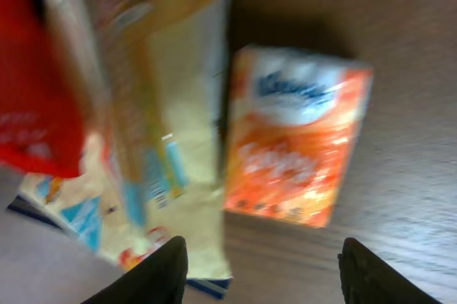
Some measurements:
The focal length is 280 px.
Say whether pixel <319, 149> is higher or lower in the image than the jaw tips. Pixel <319, 149> is higher in the image.
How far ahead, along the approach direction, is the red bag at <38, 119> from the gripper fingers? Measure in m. 0.033 metres ahead.
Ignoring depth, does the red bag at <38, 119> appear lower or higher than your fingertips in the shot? In the shot, the red bag at <38, 119> appears higher than the fingertips.
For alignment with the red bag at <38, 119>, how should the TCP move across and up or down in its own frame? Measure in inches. Go 3.6 inches to the left and 1.5 inches up.
